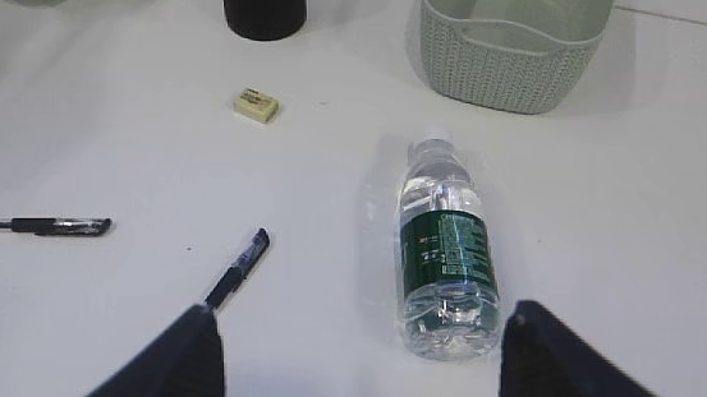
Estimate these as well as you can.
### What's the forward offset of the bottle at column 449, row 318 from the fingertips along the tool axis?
0.208 meters

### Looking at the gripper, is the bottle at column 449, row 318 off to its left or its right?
right

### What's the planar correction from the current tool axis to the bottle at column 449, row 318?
right 0.057 meters / down 0.152 meters

